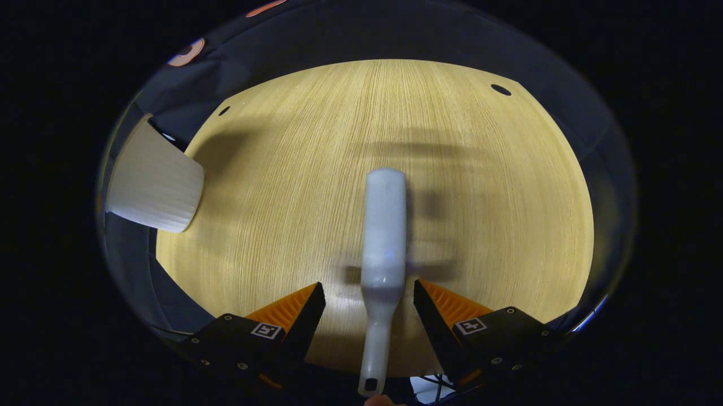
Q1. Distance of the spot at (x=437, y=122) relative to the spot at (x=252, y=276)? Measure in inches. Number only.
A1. 13.7

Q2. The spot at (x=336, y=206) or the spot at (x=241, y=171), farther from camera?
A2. spot at (x=241, y=171)

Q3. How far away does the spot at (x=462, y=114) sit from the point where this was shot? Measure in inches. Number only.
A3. 8.6

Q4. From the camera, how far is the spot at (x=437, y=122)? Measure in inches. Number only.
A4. 8.6

